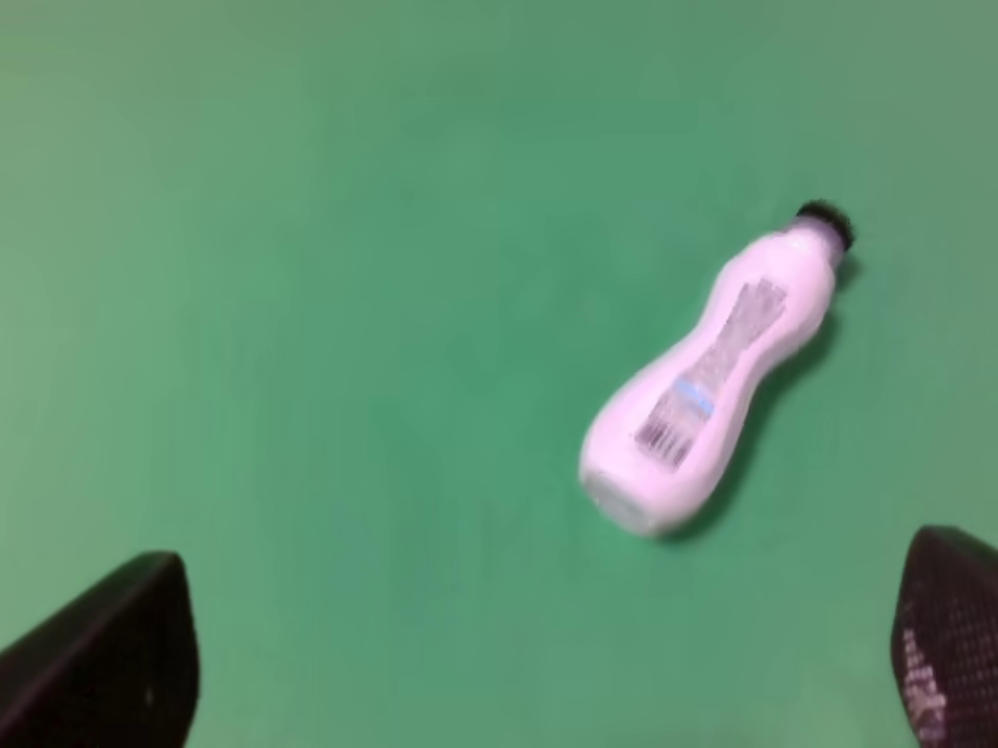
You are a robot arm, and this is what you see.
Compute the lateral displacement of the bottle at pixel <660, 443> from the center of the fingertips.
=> 5.0 cm right
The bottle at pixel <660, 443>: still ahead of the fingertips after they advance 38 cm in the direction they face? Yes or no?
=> No
